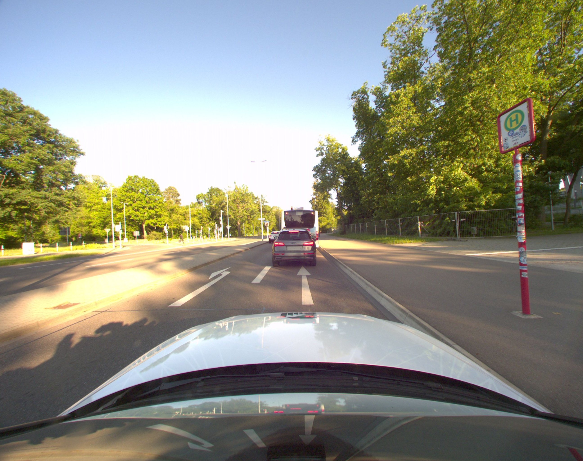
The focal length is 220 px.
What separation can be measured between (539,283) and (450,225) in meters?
14.6

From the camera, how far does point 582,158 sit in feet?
70.1

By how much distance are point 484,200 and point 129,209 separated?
81.9m

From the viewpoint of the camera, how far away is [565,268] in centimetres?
563

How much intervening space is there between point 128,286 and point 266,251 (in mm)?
10740

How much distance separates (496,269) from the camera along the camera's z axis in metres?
5.99

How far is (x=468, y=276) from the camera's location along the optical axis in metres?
5.47

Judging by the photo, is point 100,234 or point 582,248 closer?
point 582,248

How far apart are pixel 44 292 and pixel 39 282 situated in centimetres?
314

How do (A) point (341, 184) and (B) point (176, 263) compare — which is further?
(A) point (341, 184)

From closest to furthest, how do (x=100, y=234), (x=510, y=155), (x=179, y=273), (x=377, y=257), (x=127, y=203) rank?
(x=510, y=155) < (x=179, y=273) < (x=377, y=257) < (x=127, y=203) < (x=100, y=234)

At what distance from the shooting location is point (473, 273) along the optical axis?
580 cm

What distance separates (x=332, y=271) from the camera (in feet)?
26.3

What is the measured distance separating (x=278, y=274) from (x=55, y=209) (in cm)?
3671

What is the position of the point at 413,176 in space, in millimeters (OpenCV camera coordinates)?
(11166, -4960, 20684)

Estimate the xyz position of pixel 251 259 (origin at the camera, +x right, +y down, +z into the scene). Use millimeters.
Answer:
(-2368, 1600, 11749)

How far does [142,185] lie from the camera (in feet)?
240

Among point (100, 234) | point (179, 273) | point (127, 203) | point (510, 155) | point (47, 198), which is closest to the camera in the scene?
point (510, 155)

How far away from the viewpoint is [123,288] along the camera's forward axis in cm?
558

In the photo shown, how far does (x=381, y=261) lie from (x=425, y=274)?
247 cm

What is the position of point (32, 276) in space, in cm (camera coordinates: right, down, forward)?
(-994, 178, 826)

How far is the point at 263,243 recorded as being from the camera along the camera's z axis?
2590 cm

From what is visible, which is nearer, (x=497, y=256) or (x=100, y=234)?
(x=497, y=256)
